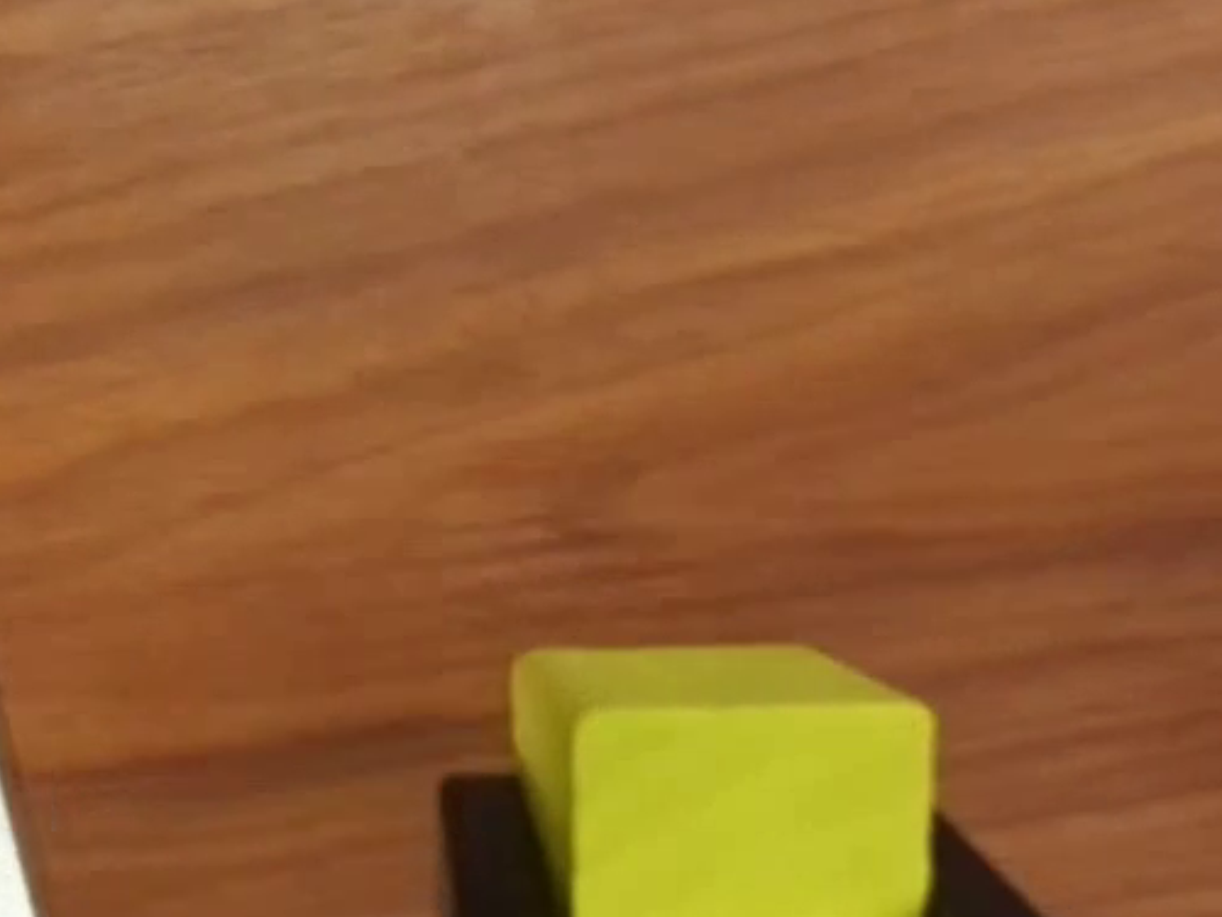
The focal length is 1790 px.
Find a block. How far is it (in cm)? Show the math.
Location: (724, 759)
Opposite edges: (549, 856), (927, 849)
Span in pixels = √((927 - 549)² + (856 - 849)²) = 378 px
Physical span ≈ 3.0 cm
Depth = focal length × physical span / span in pixels = 1790 × 3.0 / 378 = 14.2 cm
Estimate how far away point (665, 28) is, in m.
0.200
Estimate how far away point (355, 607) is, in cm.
22.0
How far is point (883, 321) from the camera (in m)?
0.212
